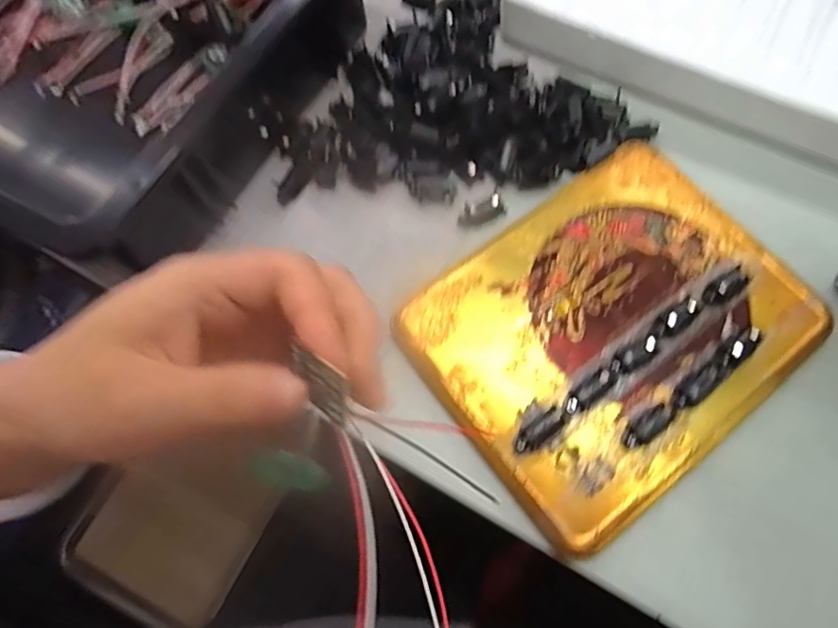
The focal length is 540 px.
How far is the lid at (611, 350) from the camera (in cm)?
34.7
